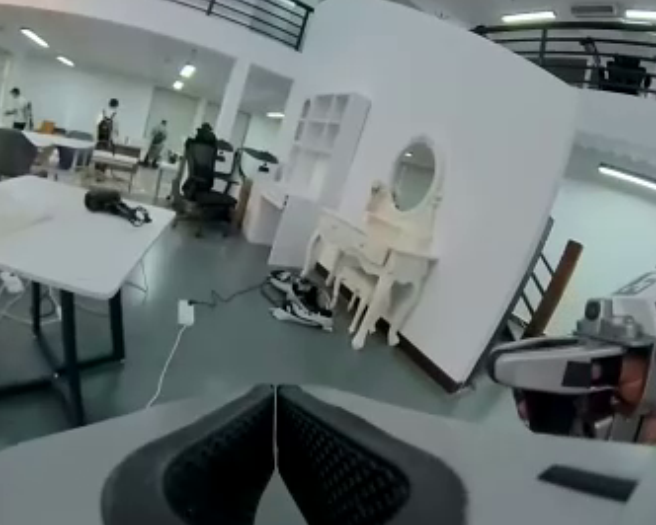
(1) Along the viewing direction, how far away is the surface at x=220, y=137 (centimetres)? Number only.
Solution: 412.3
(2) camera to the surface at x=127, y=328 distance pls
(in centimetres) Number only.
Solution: 139.2
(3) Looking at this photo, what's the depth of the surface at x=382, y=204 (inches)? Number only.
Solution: 102.6
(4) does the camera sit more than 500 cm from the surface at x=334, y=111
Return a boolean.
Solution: False
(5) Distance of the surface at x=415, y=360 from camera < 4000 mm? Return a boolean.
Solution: True
